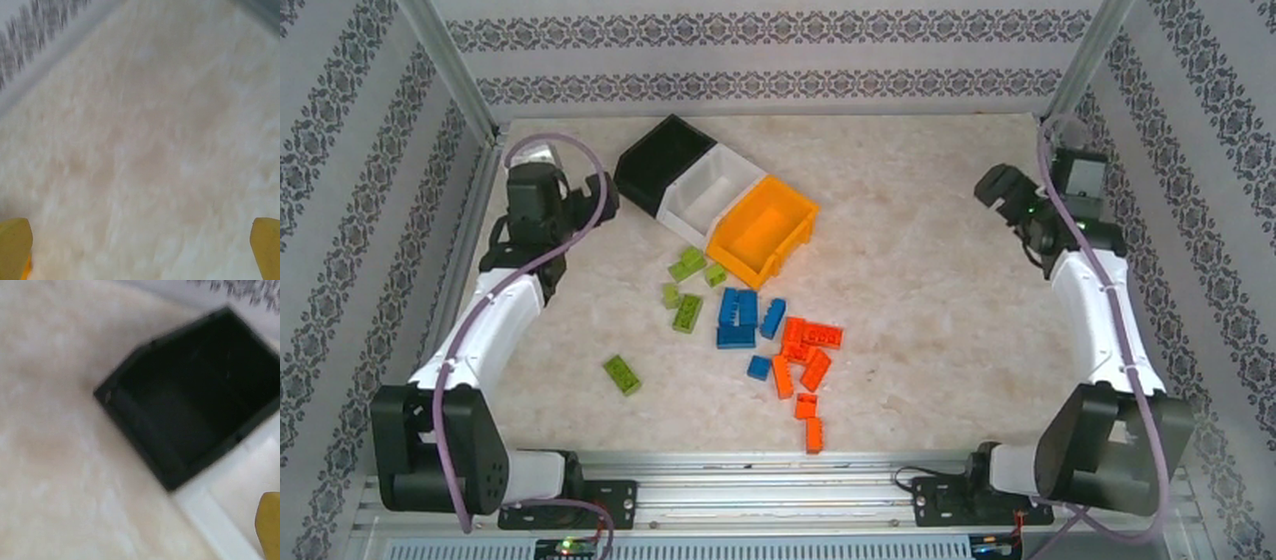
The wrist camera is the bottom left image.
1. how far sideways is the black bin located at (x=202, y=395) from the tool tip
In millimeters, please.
Right: 127 millimeters.
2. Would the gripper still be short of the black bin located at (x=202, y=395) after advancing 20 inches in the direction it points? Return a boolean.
False
